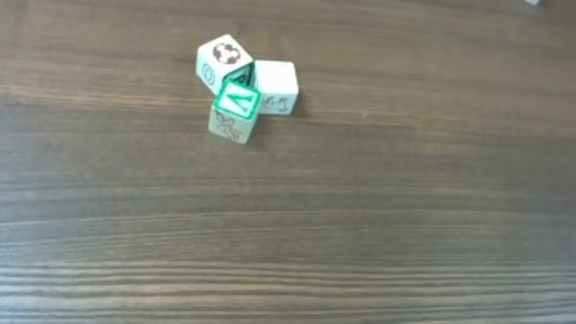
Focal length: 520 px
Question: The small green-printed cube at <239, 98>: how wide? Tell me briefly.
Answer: Something like 3.3cm.

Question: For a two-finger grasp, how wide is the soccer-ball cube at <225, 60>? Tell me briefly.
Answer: Best guess: 4.1cm.

